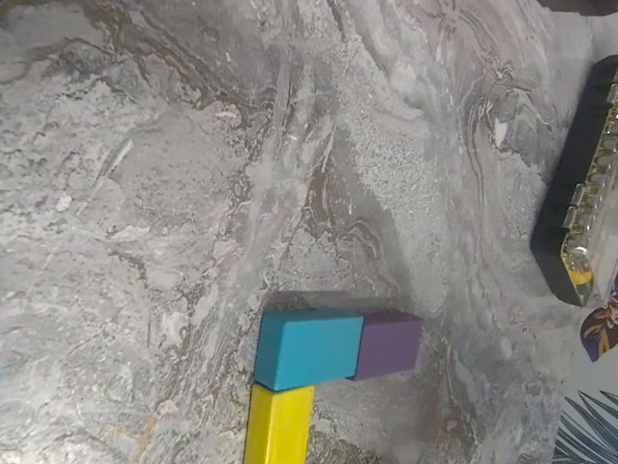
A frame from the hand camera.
Wider than 0.6 inches? I mean the teal block seen at column 312, row 339. Reply YES or NO.
Answer: YES
How far is the close purple block seen at column 389, row 330 from where the picture was taken? (in inches) Answer in a sentence.
Answer: The distance between the lens and the close purple block seen at column 389, row 330 is 10.9 inches.
